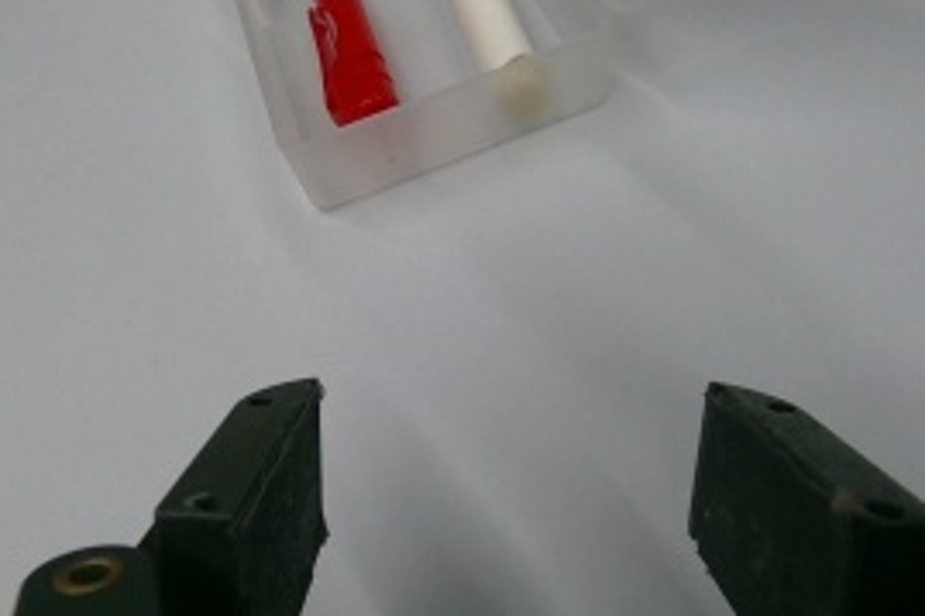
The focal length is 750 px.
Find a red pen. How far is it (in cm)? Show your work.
Position in the image: (349, 49)
Edges: (318, 50), (374, 31)
Apparent size = √((374 − 318)² + (50 − 31)²) = 59 px
Physical size ≈ 1.4 cm
Depth = focal length × physical size / apparent size = 750 × 1.4 / 59 = 17.8 cm
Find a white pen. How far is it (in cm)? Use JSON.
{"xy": [483, 18], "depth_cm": 16.8}
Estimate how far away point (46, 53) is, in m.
0.216
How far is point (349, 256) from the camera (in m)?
0.159
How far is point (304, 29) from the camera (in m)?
0.197
